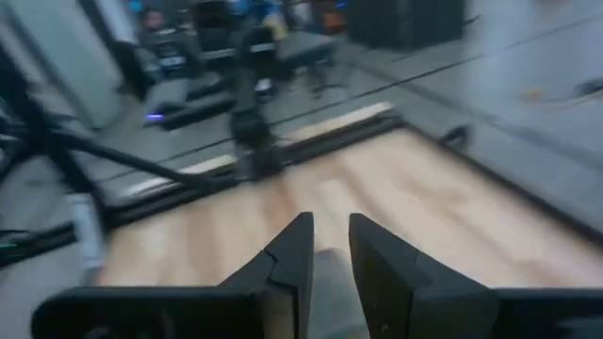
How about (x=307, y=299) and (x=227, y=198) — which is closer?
(x=307, y=299)

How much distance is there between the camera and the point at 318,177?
2.208 feet

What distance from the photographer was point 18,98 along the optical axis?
0.516 m

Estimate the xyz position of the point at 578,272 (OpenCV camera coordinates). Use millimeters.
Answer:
(343, 126, 375)

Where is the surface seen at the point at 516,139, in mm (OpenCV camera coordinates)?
(1502, -217, 2120)

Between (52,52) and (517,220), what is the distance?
4398 mm

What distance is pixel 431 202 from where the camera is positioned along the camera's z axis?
53.3cm

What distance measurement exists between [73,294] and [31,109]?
677mm

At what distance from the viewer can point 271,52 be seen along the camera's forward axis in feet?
1.607

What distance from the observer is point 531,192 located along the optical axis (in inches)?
18.80

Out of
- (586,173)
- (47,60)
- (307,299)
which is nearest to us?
(307,299)

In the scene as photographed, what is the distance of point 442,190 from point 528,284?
8.10 inches

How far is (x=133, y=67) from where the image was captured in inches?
159.48

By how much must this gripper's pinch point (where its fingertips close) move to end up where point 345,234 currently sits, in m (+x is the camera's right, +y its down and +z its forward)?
(0.063, 0.089, 0.407)

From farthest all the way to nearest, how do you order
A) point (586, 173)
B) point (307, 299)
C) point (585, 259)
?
1. point (586, 173)
2. point (585, 259)
3. point (307, 299)

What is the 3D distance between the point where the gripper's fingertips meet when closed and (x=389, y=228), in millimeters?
427

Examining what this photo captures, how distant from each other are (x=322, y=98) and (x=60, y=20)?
3082mm

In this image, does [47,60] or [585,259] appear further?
[47,60]

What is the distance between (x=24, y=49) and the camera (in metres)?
3.186

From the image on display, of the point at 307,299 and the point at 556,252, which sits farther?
the point at 556,252

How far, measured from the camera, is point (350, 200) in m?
0.589

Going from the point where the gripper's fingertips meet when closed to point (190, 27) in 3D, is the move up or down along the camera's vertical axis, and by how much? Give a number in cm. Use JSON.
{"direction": "up", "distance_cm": 23.1}

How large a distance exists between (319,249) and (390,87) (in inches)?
120.40

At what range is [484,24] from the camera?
3988mm

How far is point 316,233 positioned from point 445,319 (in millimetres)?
495

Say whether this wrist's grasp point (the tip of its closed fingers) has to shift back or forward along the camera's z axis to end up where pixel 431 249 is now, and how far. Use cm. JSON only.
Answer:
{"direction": "forward", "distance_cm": 34.4}

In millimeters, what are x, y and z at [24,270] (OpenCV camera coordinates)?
(-577, 208, 632)
